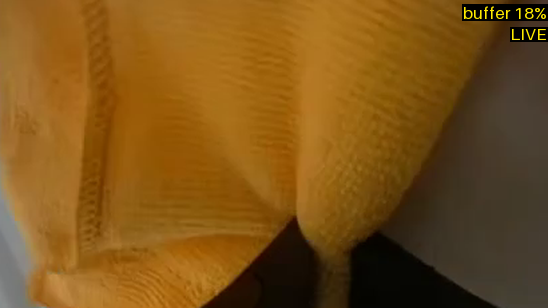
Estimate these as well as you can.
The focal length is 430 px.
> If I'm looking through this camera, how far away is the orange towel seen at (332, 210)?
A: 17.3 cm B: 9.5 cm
B: 9.5 cm
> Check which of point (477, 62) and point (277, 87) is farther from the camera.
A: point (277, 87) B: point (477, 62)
A: point (277, 87)
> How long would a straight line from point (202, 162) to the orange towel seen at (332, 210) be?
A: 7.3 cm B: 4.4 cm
B: 4.4 cm
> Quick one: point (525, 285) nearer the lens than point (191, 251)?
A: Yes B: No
A: Yes
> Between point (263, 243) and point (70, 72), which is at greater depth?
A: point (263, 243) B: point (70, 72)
B: point (70, 72)
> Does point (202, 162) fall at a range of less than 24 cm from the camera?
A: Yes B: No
A: Yes
